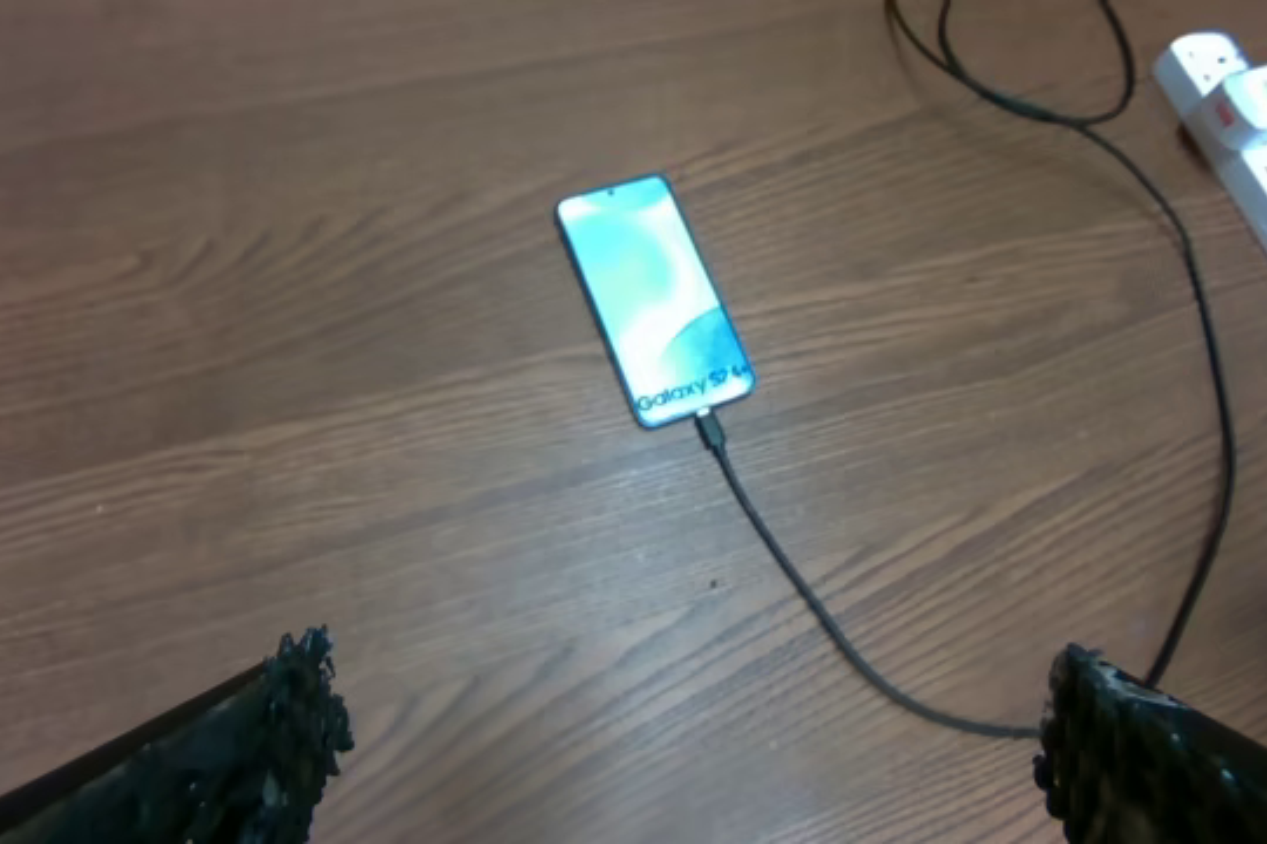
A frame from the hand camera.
What width must the gripper clear to close on the phone at (686,373)?
A) 7 cm
B) 5 cm
C) 11 cm
D) 3 cm
=> A)
Could you estimate how far the phone at (686,373) is from the camera?
A) 45 cm
B) 30 cm
=> A)
